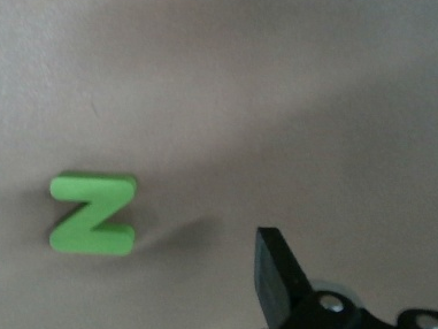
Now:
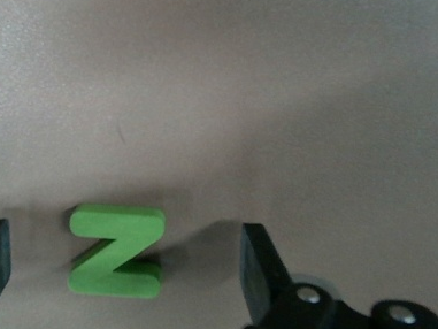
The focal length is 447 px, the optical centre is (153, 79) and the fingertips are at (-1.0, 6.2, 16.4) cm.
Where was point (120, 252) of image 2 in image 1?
[95, 214]
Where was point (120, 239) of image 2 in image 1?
[94, 202]
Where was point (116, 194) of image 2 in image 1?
[93, 162]
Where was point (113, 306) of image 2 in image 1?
[92, 264]
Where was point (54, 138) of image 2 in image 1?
[37, 113]
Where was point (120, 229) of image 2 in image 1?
[94, 193]
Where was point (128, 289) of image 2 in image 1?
[103, 247]
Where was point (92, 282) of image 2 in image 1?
[71, 241]
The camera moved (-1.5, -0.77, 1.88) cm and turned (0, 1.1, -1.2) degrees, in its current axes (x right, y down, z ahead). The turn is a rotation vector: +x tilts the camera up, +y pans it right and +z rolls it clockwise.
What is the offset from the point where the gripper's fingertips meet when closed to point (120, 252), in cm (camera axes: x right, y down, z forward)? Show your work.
Same point in image 1: (95, 214)
Lens distortion: small
Corrected for the turn = (95, 214) rotated by (0, -1.1, 1.2) degrees = (83, 213)
Disparity in y = 213 - 252 = -39 px
Pixels from centre = 213 - 79 = 134 px
Depth = (focal length * move down - pixels from centre * move ahead) / disparity = (447 * (-0.77) - 134 * 1.88) / (-39) = (-344.19 - 251.92) / (-39) = -596.11 / (-39) = 15.3 cm
Right of the camera = (x - centre x) * depth / focal length = (120 - 153) * 15.3 / 447 = -1.1 cm
Down from the camera = (y - centre y) * depth / focal length = (252 - 79) * 15.3 / 447 = 5.9 cm
From the fingertips = (right, down, depth) - fingertips = (-1.1, 5.9, 15.3) - (-1.0, 6.2, 16.4) = (-0.1, -0.3, -1.1) cm
Between the fingers? yes
